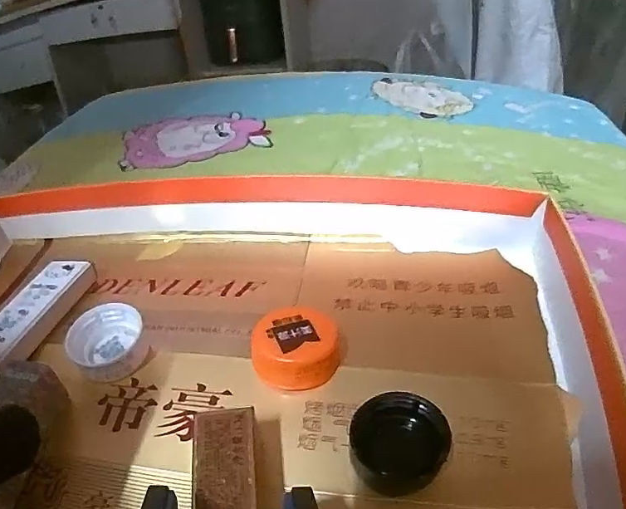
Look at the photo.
What is the depth value of the gold-brown box at (229, 506) in centimeters? Reply in plain English. -> Roughly 11.6cm from the viewpoint.
How far is the black cap at (402, 442) from where the picture was taken in centimeters? Reply in plain English. -> About 13.6cm from the camera.
camera to the shallow orange-rimmed cardboard tray at (609, 332) distance pls
Measure in centimeters. Reply in plain English. -> Close to 14.6cm.
Which has more distance from the camera: the orange cap at (295, 346) or the point at (50, 297)? Reply in plain English. -> The point at (50, 297), it's more distant.
I need the actual distance from the white cap at (107, 345) to the Hello Kitty box at (28, 315), not the on-screen one. Measure in centimeters. Reply in plain English. -> They're about 4.5cm apart.
The white cap at (107, 345) and the point at (178, 485): which one is nearer to the camera? Reply in plain English. -> The point at (178, 485) is closer.
How far back from the lens is the Hello Kitty box at (28, 315) in centimeters? Reply in plain English. -> Approximately 18.5cm.
For this image, determine the depth of the point at (60, 7). Measure in centimeters. Reply in plain English. -> It's about 141.9cm away.
